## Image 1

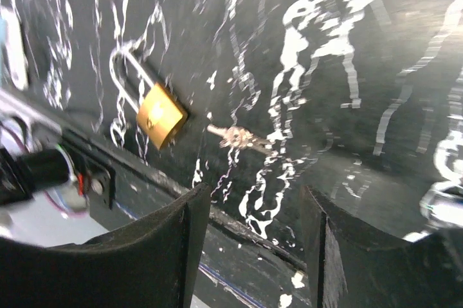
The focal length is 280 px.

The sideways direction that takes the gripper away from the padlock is right.
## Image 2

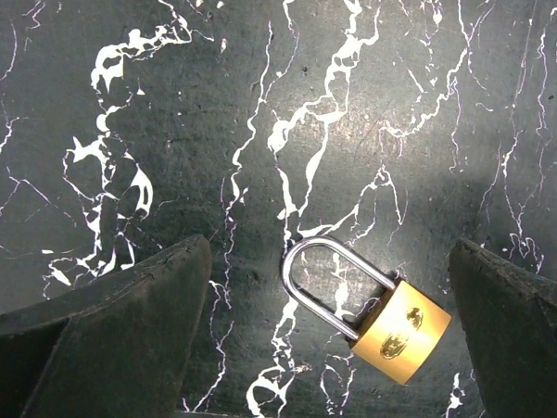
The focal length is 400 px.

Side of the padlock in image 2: right.
